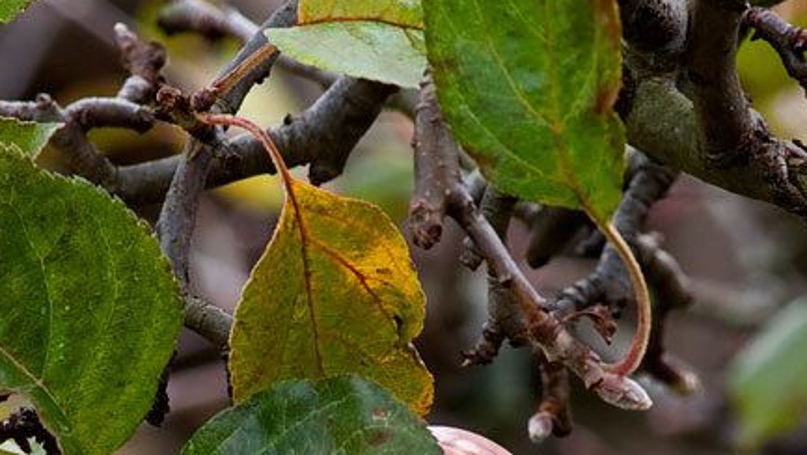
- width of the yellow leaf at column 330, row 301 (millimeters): 35
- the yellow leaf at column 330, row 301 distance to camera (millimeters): 486
